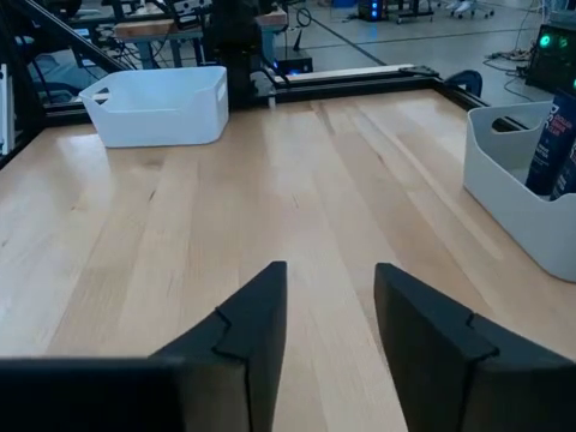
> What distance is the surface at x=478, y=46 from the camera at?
4176 millimeters
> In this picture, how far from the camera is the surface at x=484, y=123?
412 millimeters
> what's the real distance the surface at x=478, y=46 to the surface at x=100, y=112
4644 millimeters
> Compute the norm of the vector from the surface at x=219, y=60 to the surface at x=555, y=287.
597 millimeters
